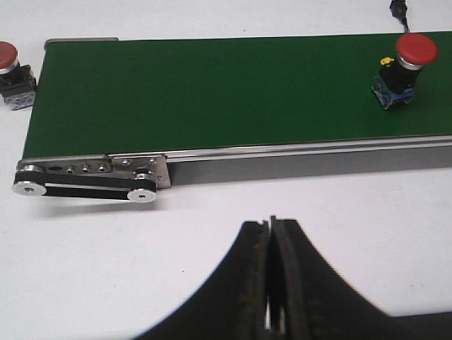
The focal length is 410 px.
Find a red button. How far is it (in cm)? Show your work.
Pixel: (417, 49)
Edges: (396, 48), (438, 48)
Apparent span = 438 − 396 = 42 px
Real span ≈ 3.8 cm
Depth = focal length × real span ÷ apparent span = 410 × 3.8 ÷ 42 = 37.1 cm
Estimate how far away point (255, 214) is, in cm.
43.8
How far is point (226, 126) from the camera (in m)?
0.41
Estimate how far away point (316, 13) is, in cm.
60.6
